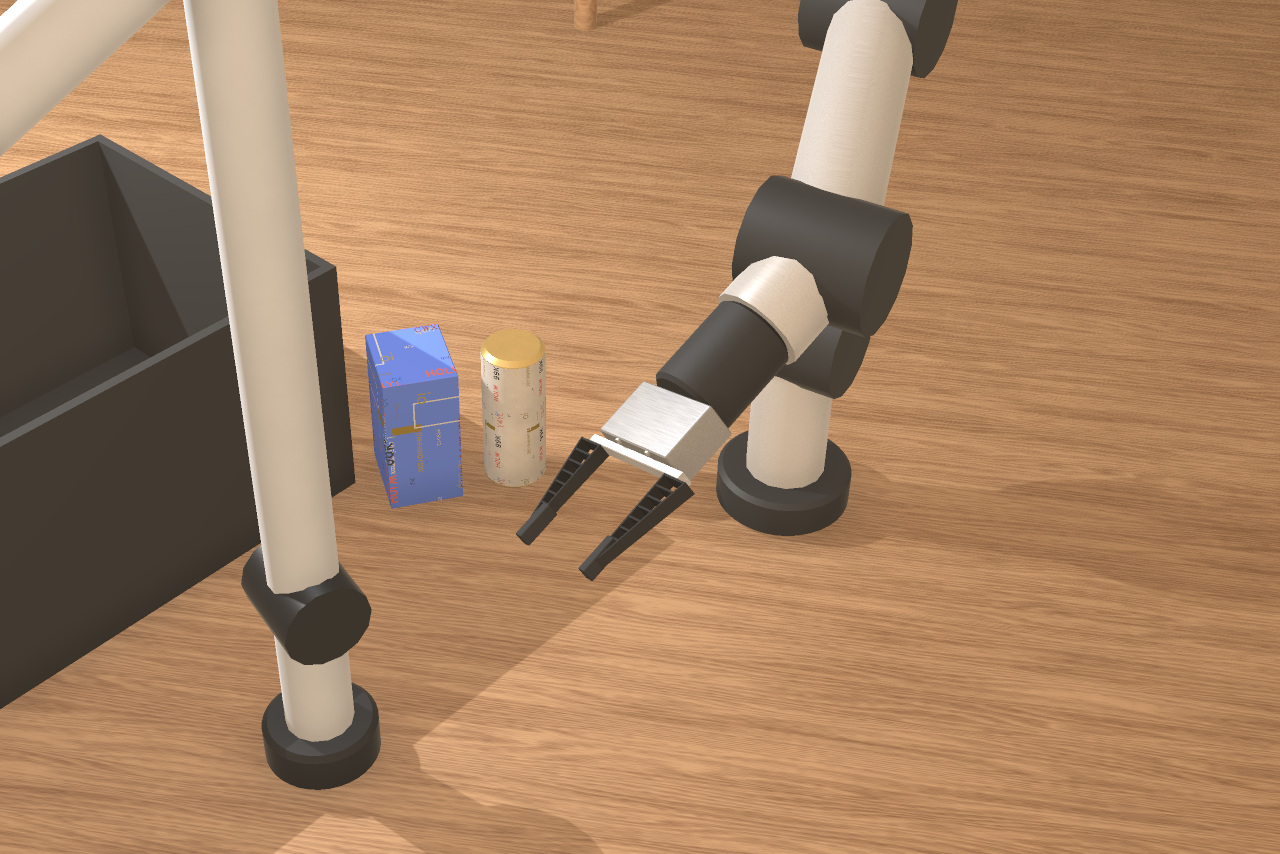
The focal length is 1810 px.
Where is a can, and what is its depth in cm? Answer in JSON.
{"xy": [514, 407], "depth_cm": 148.8}
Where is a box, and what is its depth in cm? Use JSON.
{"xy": [415, 415], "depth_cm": 146.8}
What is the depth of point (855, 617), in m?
1.436
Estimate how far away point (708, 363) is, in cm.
115.9
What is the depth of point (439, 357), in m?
1.474
